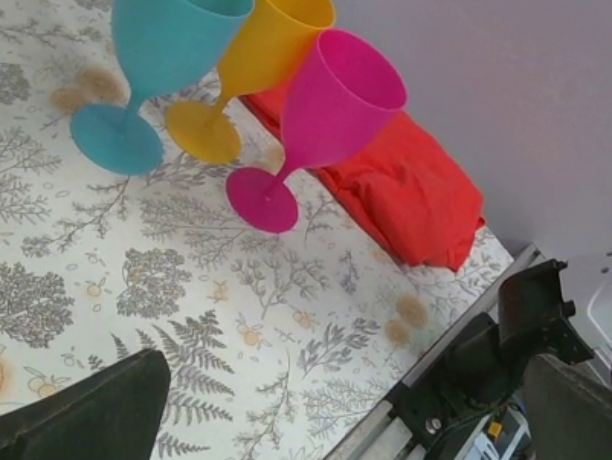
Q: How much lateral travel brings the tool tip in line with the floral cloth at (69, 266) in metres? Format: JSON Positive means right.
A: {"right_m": -0.194}
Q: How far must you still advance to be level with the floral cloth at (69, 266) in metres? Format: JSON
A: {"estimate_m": 0.198}
